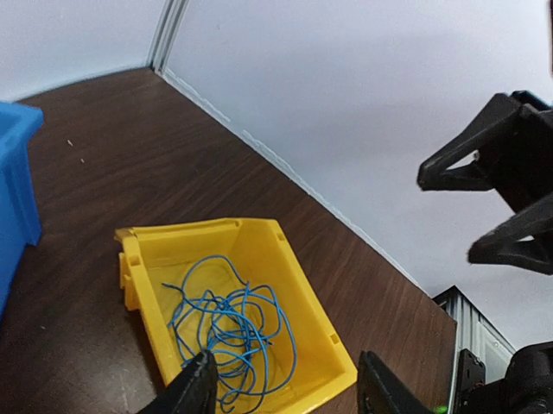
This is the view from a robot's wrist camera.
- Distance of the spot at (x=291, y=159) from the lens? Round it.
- Roughly 48 centimetres.
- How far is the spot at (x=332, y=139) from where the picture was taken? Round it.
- Roughly 43 centimetres.
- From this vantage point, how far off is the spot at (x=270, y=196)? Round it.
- Roughly 38 centimetres.
